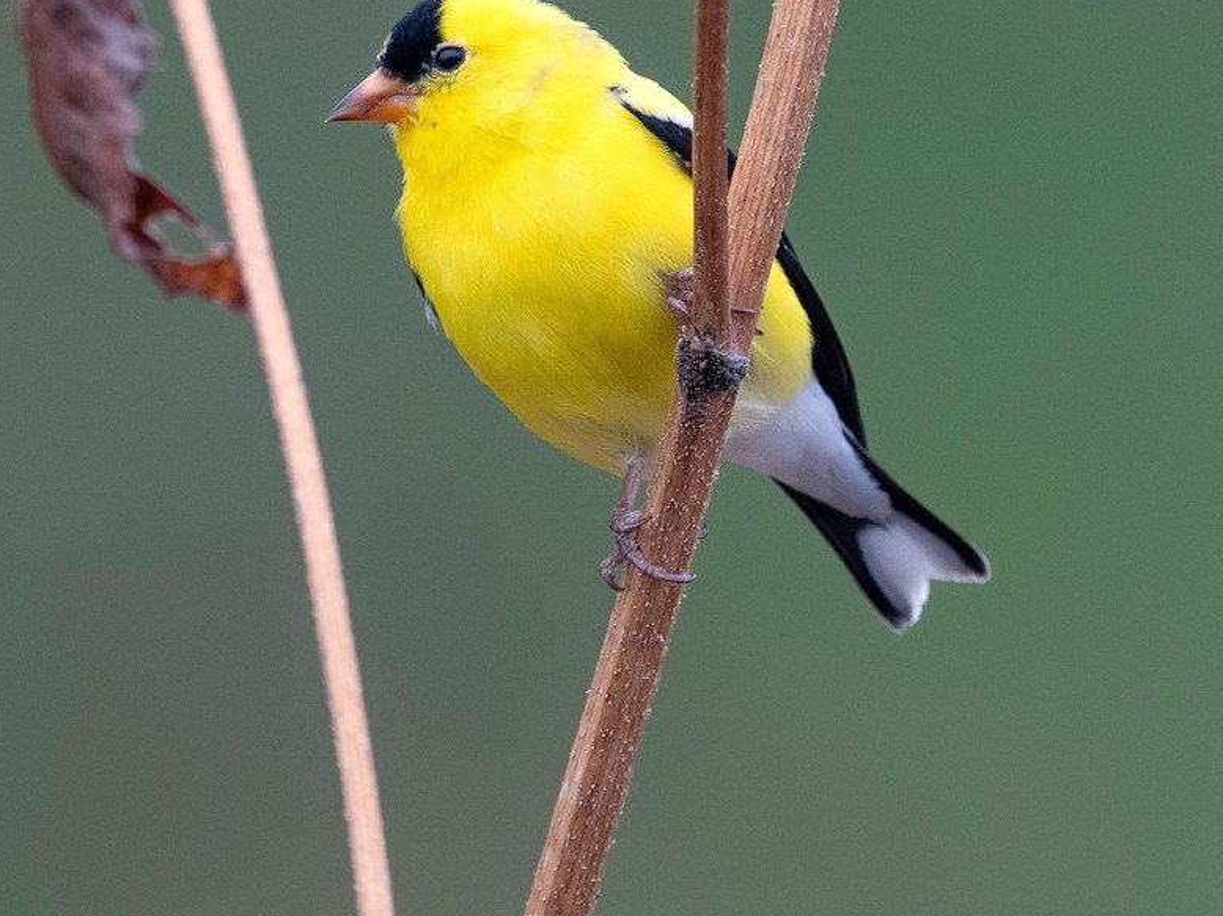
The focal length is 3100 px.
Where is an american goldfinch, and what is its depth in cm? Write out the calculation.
Position in the image: (601, 271)
Opposite edges: (392, 33), (918, 616)
Span in pixels = √((918 - 392)² + (616 - 33)²) = 785 px
True span ≈ 11.0 cm
Depth = focal length × true span / span in pixels = 3100 × 11.0 / 785 = 43.4 cm
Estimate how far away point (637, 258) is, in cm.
41.0
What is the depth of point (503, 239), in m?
0.419
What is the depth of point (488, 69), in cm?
44.4
